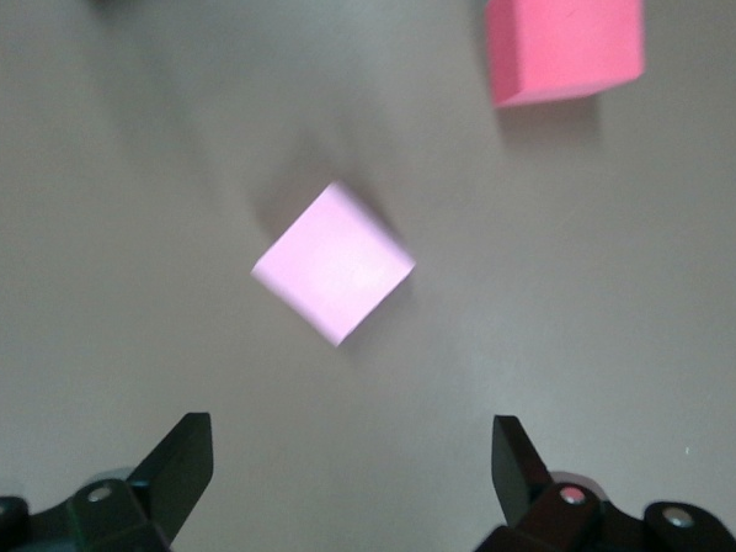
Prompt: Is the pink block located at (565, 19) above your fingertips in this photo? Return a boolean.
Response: True

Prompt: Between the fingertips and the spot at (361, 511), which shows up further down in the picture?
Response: The spot at (361, 511)

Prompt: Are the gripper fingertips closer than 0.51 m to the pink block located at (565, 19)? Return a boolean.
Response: True

